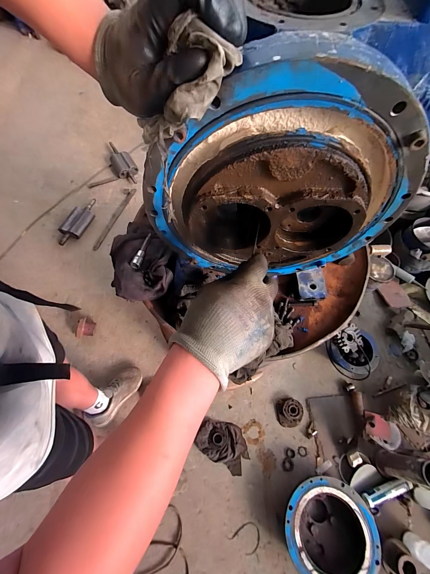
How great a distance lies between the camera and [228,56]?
0.198 m

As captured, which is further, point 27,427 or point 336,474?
point 336,474

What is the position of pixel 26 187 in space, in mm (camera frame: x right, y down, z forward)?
(-1469, -774, 1937)

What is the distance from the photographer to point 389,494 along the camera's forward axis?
1187 millimetres

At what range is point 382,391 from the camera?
4.588 ft

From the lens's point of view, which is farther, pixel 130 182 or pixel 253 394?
pixel 130 182

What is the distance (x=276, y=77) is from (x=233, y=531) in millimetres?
1626

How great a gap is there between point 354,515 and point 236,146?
1617 mm

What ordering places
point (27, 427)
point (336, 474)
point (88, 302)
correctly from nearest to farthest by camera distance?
point (27, 427)
point (336, 474)
point (88, 302)

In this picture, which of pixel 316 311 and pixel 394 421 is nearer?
pixel 316 311

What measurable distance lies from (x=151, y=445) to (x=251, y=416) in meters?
1.243

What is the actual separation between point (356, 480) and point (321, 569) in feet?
1.266

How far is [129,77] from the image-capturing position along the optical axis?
0.227 meters

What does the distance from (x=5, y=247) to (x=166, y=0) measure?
2.064 metres

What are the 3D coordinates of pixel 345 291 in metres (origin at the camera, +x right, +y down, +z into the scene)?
(0.305, 0.009, 0.581)

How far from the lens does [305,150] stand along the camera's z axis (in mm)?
250

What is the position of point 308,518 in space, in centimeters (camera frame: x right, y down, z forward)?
(44.3, 109.9, 118.3)

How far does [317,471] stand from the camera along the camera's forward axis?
1.233 m

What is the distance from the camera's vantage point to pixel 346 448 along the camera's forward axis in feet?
4.164

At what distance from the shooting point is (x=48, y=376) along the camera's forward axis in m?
0.437

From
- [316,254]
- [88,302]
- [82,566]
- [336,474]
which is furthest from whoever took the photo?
[88,302]

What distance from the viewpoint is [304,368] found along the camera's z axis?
1.425 metres

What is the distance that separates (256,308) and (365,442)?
1.526 meters
